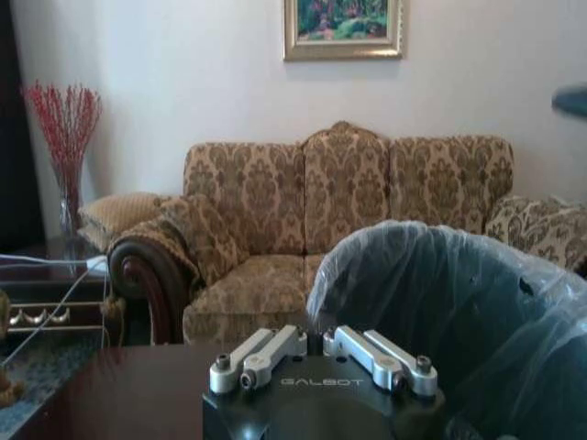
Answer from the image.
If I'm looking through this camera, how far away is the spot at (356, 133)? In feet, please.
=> 6.2 ft
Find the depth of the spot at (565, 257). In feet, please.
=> 4.1 ft
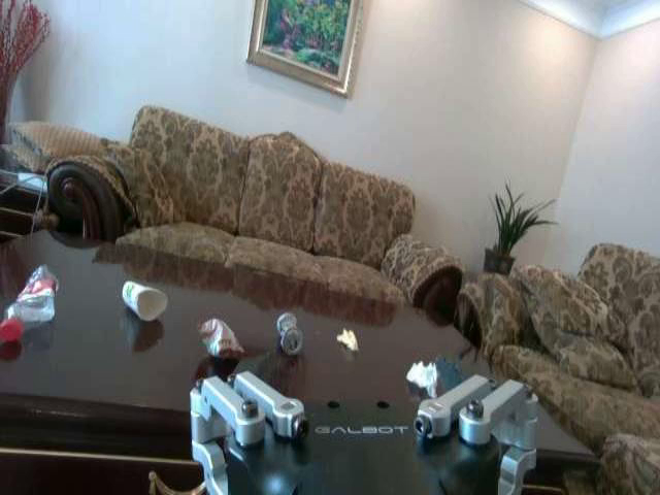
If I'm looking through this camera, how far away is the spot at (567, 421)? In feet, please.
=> 4.2 ft
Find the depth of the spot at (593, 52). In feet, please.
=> 10.0 ft
